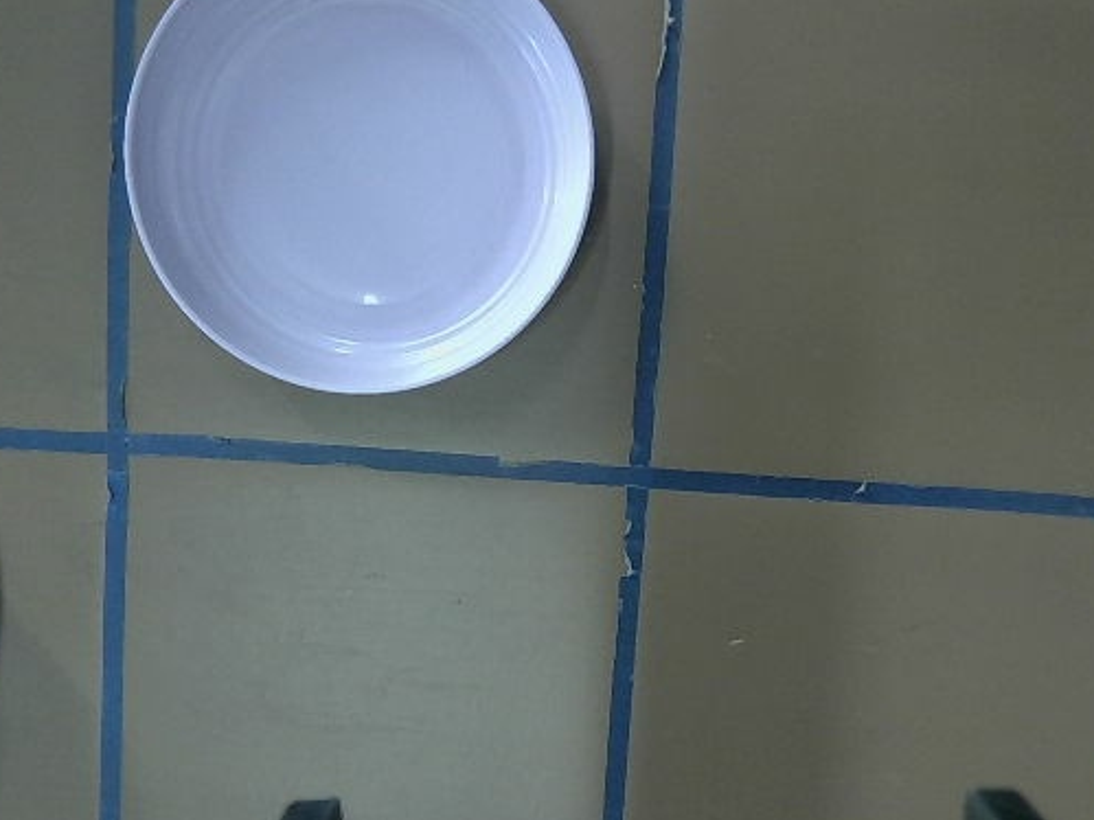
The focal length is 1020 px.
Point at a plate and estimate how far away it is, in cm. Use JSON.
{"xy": [360, 126], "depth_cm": 45.1}
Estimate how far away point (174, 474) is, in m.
0.472
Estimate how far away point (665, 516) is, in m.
0.468
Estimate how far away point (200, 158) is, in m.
0.447
